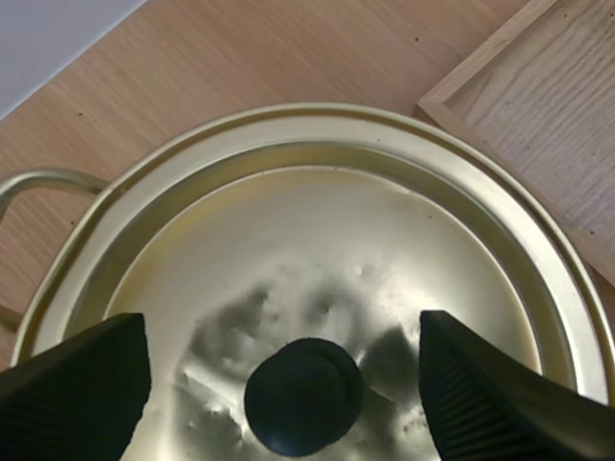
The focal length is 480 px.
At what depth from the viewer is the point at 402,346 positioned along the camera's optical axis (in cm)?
13.3

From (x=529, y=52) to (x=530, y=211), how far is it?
114mm

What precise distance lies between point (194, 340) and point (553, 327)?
0.103 metres

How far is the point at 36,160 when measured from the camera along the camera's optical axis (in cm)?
23.9

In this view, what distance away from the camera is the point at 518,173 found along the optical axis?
0.204 meters

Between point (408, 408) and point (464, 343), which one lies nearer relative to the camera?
point (464, 343)

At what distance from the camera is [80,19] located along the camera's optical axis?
0.253 meters

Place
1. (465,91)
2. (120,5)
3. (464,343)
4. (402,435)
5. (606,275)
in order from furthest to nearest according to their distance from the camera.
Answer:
(120,5) → (465,91) → (606,275) → (402,435) → (464,343)

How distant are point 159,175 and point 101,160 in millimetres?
103

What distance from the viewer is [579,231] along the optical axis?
0.643ft

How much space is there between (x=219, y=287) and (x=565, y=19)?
0.657ft

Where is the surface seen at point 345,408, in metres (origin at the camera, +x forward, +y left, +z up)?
(0.117, -0.009, -0.043)

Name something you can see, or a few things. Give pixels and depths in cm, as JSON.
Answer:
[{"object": "round black knob", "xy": [303, 396], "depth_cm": 10.9}, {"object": "lid", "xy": [449, 239], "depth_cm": 14.2}]

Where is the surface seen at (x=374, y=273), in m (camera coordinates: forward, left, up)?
(0.139, -0.019, -0.012)

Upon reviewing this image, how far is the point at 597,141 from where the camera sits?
0.664 ft

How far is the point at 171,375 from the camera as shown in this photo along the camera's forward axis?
140 millimetres

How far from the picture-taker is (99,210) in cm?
14.9

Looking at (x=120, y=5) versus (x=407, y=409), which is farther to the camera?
(x=120, y=5)
